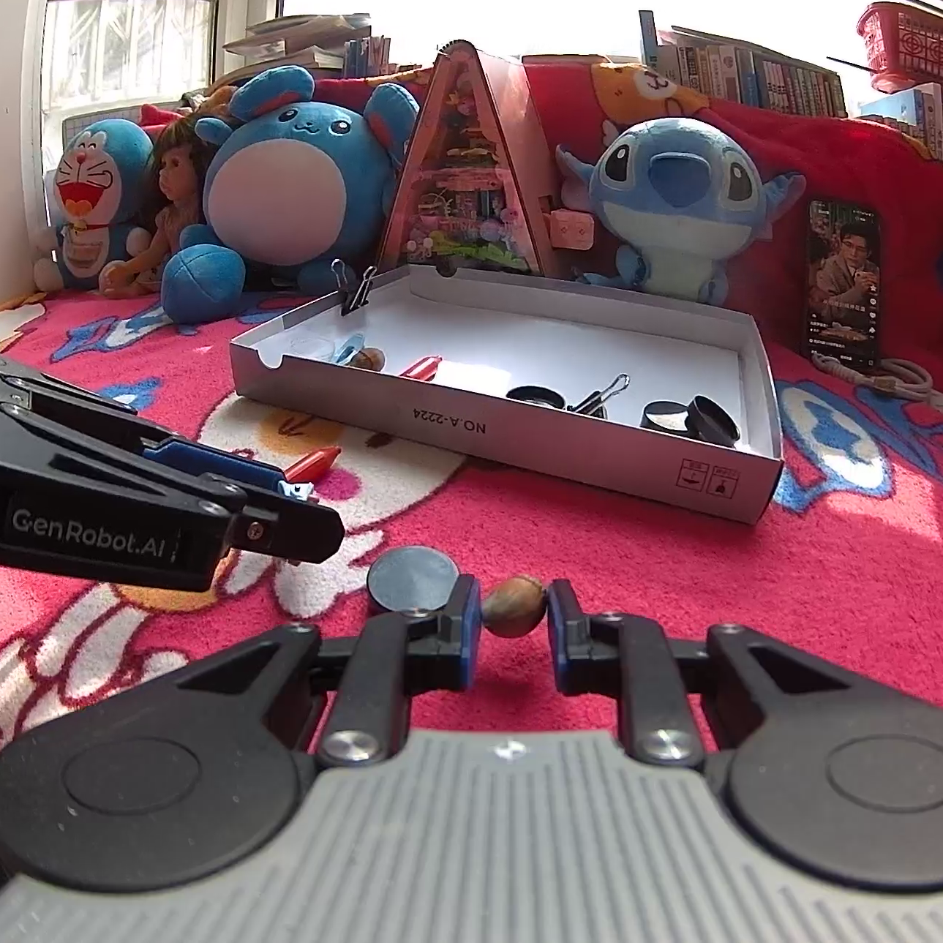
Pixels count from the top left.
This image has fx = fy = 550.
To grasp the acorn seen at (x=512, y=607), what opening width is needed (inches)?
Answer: about 0.7 inches
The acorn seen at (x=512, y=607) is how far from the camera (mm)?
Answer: about 139 millimeters
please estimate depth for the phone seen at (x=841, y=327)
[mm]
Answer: about 412 millimeters
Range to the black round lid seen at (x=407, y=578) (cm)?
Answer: about 18.2 centimeters
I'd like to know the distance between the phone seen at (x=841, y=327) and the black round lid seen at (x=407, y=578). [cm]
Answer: about 43.1 centimeters
